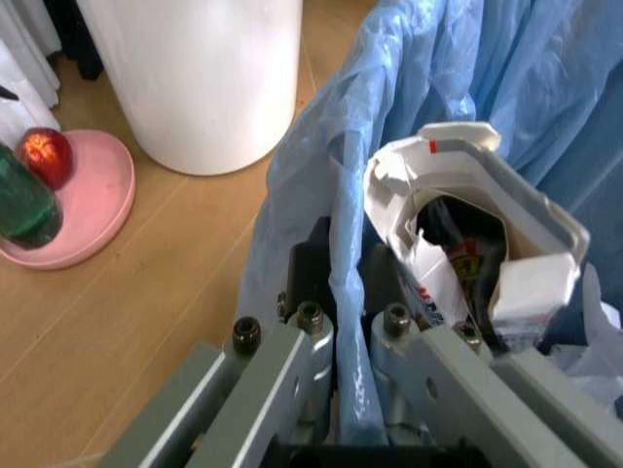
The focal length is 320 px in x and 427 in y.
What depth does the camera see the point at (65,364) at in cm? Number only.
43.8
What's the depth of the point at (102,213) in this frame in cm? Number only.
52.8
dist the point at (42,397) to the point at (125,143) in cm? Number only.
34.8
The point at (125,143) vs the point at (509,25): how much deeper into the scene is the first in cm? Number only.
44.5
